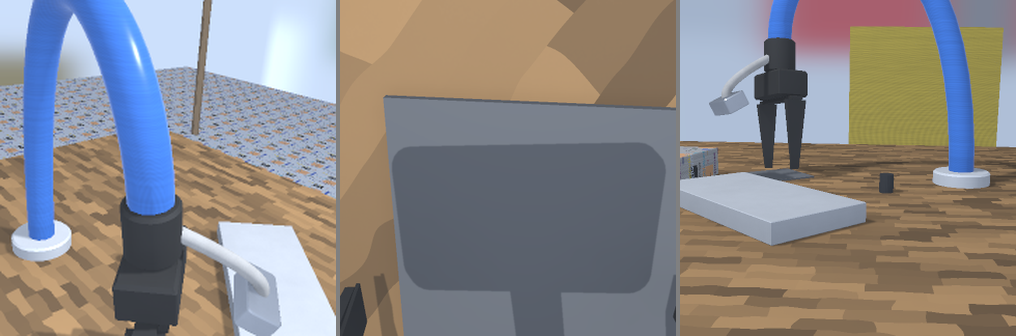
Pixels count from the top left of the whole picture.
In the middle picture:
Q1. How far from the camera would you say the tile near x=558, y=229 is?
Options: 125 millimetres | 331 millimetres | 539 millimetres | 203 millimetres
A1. 125 millimetres

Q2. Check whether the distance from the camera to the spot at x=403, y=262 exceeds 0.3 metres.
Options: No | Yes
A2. No

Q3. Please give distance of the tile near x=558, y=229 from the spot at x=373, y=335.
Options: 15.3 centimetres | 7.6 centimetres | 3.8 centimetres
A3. 7.6 centimetres

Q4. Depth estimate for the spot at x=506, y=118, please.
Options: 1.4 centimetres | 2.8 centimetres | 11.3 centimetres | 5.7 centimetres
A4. 11.3 centimetres

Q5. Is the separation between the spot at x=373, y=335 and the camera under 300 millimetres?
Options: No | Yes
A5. Yes

